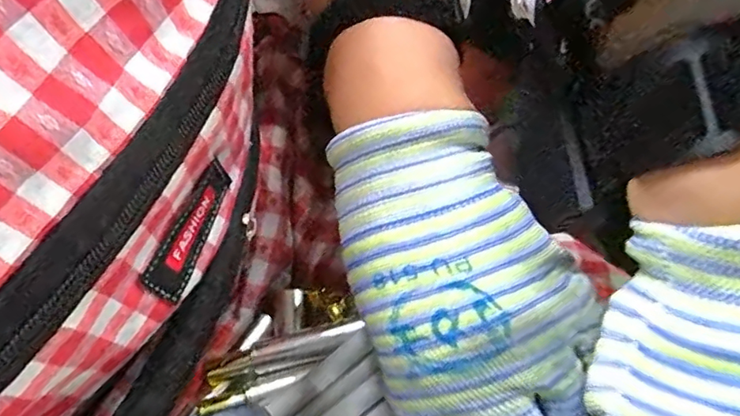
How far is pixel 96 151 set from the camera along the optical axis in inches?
5.59

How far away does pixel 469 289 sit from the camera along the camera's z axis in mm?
174

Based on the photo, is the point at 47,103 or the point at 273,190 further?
the point at 273,190

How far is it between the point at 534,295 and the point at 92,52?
147 millimetres

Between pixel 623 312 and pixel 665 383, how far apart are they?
0.076ft

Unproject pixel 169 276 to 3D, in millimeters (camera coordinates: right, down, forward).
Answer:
(-72, 24, 193)

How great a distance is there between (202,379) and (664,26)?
22.4 cm

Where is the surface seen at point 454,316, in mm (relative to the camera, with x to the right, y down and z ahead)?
(27, 34, 171)

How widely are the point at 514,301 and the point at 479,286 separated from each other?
12 millimetres

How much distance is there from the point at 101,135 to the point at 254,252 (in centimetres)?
11.7

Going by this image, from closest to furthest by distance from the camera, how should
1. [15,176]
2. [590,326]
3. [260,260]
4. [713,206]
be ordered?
[15,176], [713,206], [590,326], [260,260]

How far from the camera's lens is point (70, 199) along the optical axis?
140 mm

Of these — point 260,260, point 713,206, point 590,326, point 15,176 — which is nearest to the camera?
point 15,176

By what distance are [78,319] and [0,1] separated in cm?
8.7

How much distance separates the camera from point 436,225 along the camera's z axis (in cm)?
18.4

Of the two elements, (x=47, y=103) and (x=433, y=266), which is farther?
(x=433, y=266)

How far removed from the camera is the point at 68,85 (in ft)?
0.440

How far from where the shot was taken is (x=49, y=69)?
0.431ft

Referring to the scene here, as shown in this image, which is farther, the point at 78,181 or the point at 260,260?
the point at 260,260

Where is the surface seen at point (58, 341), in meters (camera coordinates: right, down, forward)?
(-0.089, 0.038, 0.155)

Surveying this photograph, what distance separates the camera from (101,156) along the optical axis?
14.3 centimetres

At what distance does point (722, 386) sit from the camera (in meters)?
0.148

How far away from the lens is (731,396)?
0.147 metres
